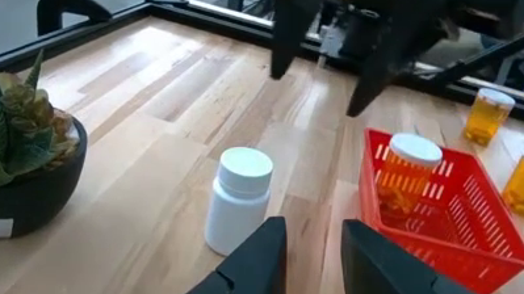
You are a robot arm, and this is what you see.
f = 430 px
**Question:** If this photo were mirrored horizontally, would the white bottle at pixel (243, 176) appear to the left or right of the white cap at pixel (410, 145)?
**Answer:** right

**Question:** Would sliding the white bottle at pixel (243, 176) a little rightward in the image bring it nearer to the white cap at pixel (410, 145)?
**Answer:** yes

